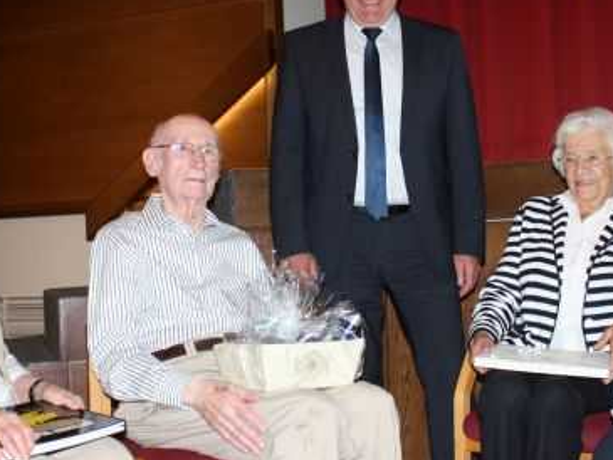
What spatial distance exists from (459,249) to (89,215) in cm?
197

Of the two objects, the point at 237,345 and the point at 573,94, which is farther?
the point at 573,94

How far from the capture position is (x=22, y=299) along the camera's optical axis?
570cm

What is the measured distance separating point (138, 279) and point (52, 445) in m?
0.49

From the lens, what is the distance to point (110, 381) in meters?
2.27

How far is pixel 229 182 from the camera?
11.6ft

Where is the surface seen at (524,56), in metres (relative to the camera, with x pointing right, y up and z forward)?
(1.17, 0.93, 5.49)

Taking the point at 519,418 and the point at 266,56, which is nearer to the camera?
the point at 519,418

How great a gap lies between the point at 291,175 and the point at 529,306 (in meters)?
0.77

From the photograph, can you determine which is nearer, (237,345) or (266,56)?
(237,345)

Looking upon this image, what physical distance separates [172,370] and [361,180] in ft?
3.14

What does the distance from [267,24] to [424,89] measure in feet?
9.33

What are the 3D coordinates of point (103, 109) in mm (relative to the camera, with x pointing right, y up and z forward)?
(-1209, 715, 6244)

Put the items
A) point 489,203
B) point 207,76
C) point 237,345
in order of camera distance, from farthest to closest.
point 207,76 → point 489,203 → point 237,345

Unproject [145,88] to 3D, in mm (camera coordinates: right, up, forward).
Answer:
(-938, 827, 6100)

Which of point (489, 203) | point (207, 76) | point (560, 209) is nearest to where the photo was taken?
point (560, 209)

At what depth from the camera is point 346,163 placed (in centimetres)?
294

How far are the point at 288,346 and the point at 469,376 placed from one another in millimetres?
781

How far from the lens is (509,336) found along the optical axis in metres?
2.76

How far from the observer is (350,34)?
3.05 m

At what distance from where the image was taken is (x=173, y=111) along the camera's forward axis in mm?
6040

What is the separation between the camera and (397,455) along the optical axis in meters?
2.21

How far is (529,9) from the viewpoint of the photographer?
5.47 m
